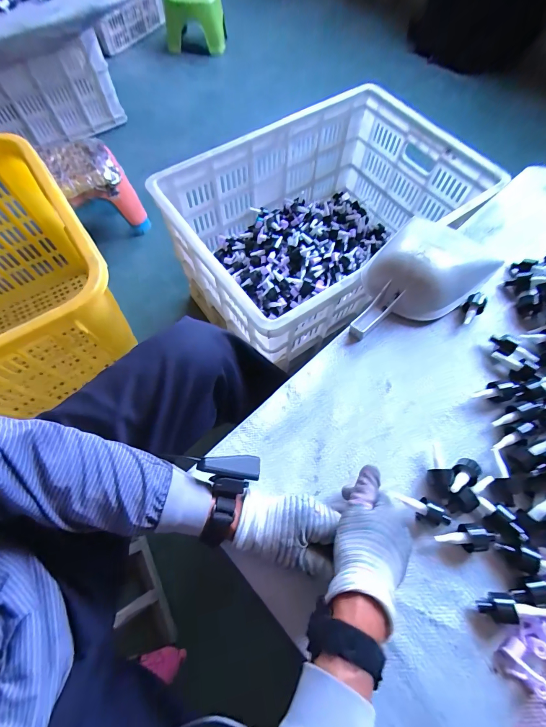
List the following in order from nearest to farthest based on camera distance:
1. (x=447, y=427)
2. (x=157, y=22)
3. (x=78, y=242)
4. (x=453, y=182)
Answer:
1. (x=447, y=427)
2. (x=78, y=242)
3. (x=453, y=182)
4. (x=157, y=22)

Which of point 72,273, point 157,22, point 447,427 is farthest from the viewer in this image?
point 157,22

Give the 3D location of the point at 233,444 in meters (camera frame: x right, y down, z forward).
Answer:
(-0.056, 0.116, 0.445)

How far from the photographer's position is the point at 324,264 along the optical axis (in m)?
0.807

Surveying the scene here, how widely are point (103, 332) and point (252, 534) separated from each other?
551mm

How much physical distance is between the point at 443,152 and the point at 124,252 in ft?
3.407

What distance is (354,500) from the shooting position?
33.4 centimetres

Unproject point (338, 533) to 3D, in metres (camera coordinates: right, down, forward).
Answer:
(0.065, 0.169, 0.308)

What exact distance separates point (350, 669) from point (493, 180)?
36.69 inches

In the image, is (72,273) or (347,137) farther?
(72,273)

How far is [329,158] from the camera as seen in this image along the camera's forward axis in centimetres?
95.6

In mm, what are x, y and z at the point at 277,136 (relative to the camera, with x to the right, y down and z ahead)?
(12, -584, 799)

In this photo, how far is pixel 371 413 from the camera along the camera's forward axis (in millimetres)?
460

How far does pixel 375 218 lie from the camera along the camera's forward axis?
1.031 m

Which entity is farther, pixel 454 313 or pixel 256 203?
pixel 256 203

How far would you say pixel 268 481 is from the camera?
0.422m

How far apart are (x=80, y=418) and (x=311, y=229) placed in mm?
738

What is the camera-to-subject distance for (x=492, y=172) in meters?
0.718

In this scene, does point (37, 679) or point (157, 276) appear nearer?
point (37, 679)

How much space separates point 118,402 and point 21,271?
947 millimetres

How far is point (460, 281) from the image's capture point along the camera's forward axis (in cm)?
51.6

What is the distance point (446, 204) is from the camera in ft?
2.775

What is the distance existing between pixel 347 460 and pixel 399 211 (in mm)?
871
